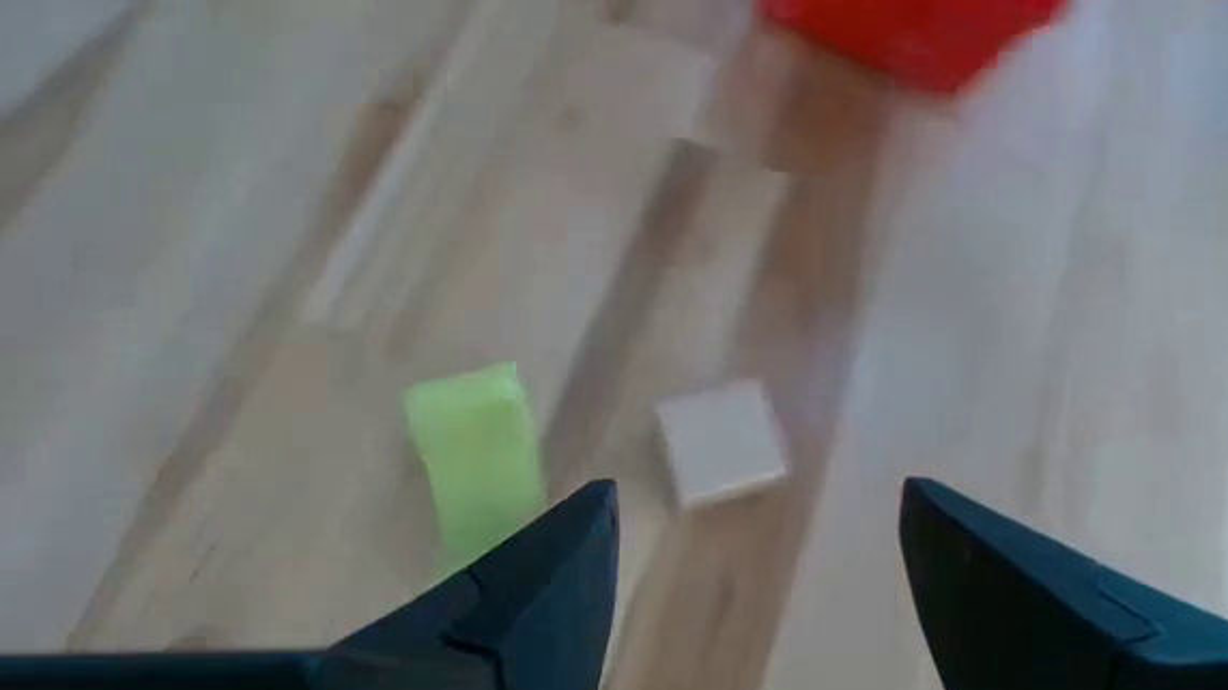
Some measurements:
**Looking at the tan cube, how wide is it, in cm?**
About 3.4 cm

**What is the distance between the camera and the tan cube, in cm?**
About 19.3 cm

